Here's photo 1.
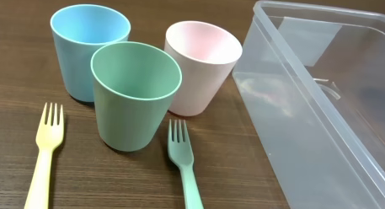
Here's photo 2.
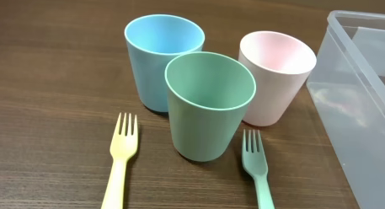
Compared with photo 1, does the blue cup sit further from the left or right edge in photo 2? Left
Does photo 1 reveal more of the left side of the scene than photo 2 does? No
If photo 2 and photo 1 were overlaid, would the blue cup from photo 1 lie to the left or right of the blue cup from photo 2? Left
